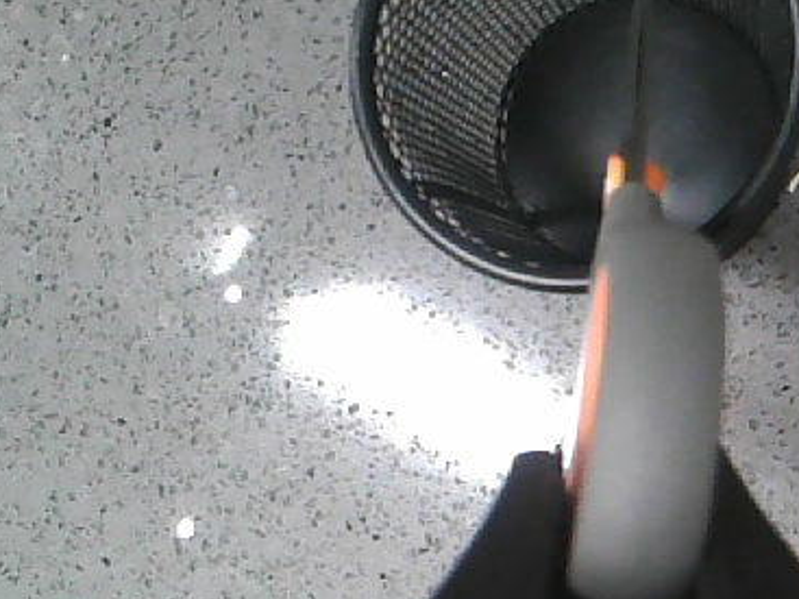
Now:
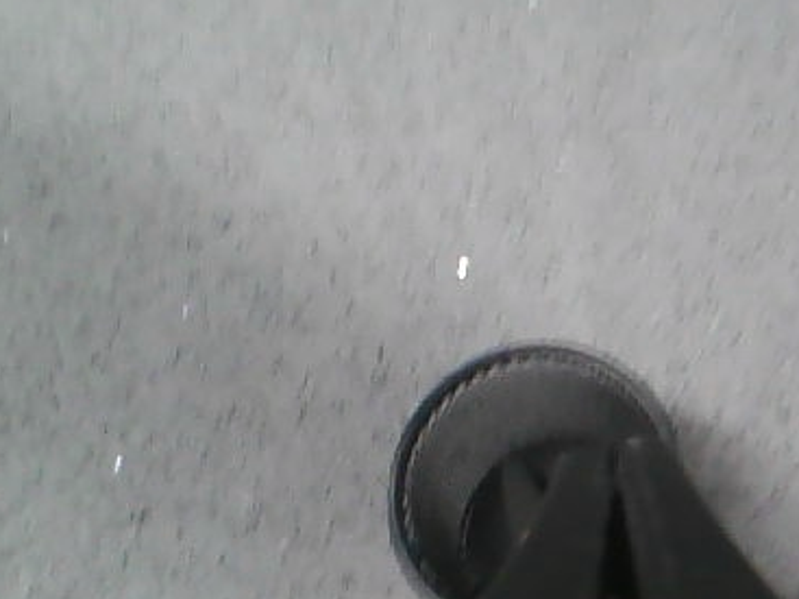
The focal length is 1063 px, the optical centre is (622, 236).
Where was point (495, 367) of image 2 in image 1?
out of view
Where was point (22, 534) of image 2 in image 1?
out of view
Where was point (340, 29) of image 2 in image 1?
out of view
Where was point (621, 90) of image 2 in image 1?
out of view
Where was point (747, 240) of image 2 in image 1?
out of view
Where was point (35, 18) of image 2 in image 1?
out of view
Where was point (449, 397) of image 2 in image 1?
out of view
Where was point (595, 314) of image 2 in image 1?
out of view
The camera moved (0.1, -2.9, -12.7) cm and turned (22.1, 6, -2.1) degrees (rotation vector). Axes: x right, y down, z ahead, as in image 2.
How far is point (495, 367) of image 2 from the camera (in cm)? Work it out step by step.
Same point in image 1: out of view, so can't triangulate
Estimated depth ≈ 34.6 cm
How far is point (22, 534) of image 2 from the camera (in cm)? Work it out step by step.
Same point in image 1: out of view, so can't triangulate
Estimated depth ≈ 41.3 cm
